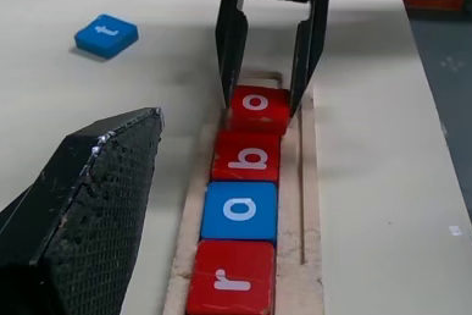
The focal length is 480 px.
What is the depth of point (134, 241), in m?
0.086
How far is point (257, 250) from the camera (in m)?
0.194
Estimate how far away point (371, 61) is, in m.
0.323
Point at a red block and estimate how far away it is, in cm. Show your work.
Pixel: (232, 281)
Edges: (191, 281), (273, 284)
Size in pixels = sqrt((273 - 191)^2 + (284 - 281)^2) = 82 px
Physical size: about 3.1 cm
Depth = focal length * physical size / size in pixels = 480 * 3.1 / 82 = 18.1 cm
